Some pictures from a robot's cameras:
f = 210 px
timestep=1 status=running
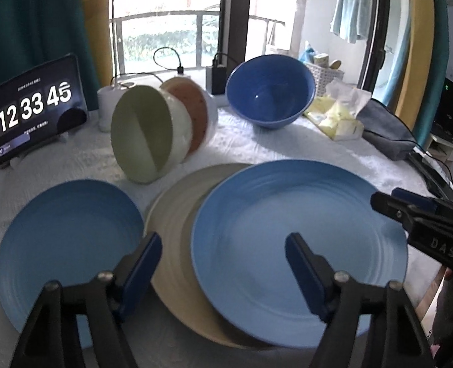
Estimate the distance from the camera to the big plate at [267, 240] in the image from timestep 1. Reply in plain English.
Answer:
The big plate at [267, 240] in the image from timestep 1 has a depth from the camera of 18.0 cm.
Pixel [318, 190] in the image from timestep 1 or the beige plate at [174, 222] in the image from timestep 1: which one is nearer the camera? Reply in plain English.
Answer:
For pixel [318, 190] in the image from timestep 1 versus the beige plate at [174, 222] in the image from timestep 1, closer to the camera is the beige plate at [174, 222] in the image from timestep 1.
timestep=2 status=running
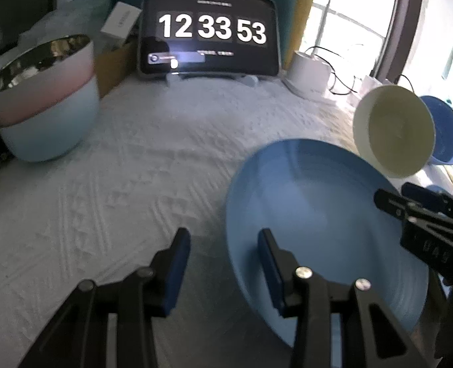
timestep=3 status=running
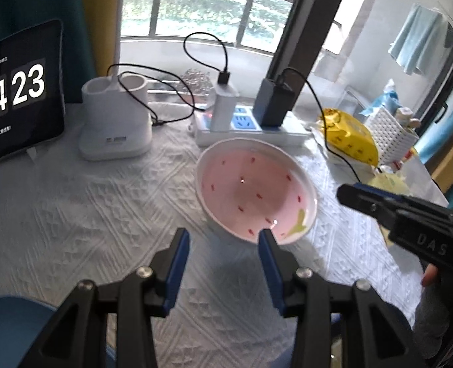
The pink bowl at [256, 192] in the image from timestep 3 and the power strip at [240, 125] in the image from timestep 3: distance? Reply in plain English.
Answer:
The segment joining the pink bowl at [256, 192] in the image from timestep 3 and the power strip at [240, 125] in the image from timestep 3 has a length of 10.5 cm.
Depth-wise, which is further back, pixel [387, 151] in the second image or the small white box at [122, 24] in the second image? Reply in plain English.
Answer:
Comparing how far pixel [387, 151] in the second image and the small white box at [122, 24] in the second image are from the camera, the farther is pixel [387, 151] in the second image.
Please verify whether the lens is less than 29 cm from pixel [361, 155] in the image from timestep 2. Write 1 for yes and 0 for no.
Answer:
1
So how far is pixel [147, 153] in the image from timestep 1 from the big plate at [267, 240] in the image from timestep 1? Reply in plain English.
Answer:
The direct distance between pixel [147, 153] in the image from timestep 1 and the big plate at [267, 240] in the image from timestep 1 works out to 20.6 cm.
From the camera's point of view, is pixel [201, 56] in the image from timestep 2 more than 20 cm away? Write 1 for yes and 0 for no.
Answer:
1
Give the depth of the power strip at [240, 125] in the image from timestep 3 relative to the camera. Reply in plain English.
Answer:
The depth of the power strip at [240, 125] in the image from timestep 3 is 28.4 cm.
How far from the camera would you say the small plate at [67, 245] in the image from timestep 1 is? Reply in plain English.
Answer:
The depth of the small plate at [67, 245] in the image from timestep 1 is 16.0 cm.
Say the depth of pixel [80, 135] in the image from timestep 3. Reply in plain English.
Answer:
The distance between the camera and pixel [80, 135] in the image from timestep 3 comes out to 23.0 cm.
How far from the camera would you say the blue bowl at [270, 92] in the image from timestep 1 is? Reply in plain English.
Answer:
In camera coordinates, the blue bowl at [270, 92] in the image from timestep 1 has a depth of 40.2 cm.
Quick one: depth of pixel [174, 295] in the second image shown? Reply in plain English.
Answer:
Pixel [174, 295] in the second image shown appears at a camera distance of 7.6 cm.
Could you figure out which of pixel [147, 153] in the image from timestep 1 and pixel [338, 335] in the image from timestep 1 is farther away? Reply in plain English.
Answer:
Between pixel [147, 153] in the image from timestep 1 and pixel [338, 335] in the image from timestep 1, the object deeper in the scene is pixel [147, 153] in the image from timestep 1.
